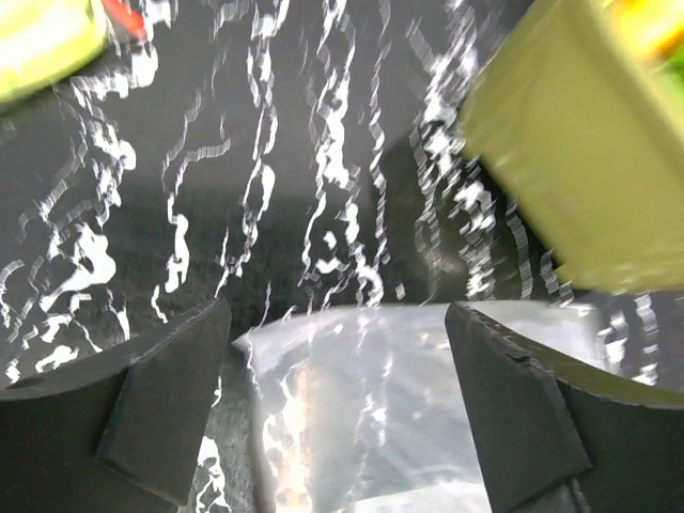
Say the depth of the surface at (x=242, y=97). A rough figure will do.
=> 329 millimetres
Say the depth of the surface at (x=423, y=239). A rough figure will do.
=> 350 millimetres
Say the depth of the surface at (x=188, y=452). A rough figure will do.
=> 116 millimetres
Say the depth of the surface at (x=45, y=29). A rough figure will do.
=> 274 millimetres
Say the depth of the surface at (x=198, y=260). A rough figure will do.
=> 294 millimetres
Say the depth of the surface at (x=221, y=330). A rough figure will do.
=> 145 millimetres
